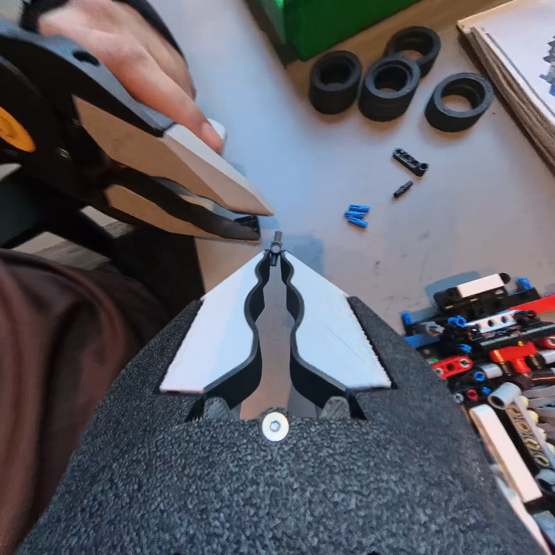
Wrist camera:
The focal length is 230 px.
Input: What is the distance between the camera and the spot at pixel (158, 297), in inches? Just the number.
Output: 12.0
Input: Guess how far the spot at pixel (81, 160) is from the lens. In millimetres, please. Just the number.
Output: 132
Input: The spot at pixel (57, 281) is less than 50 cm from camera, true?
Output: yes
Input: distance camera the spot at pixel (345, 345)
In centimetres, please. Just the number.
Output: 7.6
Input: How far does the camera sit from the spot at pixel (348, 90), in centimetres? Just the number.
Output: 19.4
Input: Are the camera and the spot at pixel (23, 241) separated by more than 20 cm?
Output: yes
